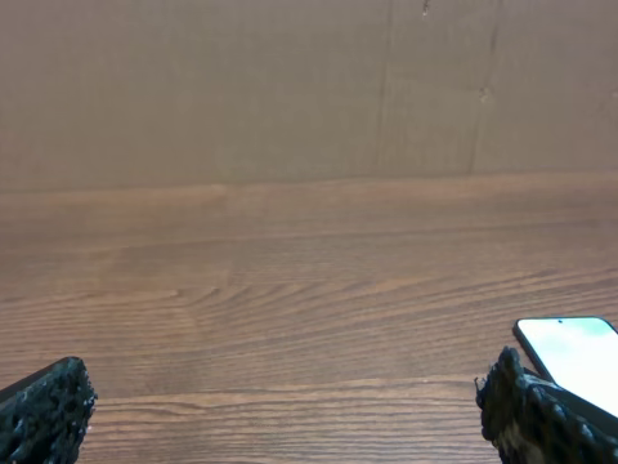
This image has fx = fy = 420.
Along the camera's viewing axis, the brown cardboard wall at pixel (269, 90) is 22.3 inches out.
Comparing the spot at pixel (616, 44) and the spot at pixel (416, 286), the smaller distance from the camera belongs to the spot at pixel (416, 286).
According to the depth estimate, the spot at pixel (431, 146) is 24.6 inches from the camera.
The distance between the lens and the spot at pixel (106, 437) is 10.3 inches.
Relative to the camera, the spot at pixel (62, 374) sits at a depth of 3.3 inches.
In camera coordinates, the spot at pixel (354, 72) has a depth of 22.3 inches.
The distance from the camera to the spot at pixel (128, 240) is 18.7 inches.
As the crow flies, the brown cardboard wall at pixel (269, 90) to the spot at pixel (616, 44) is 18.7 inches.
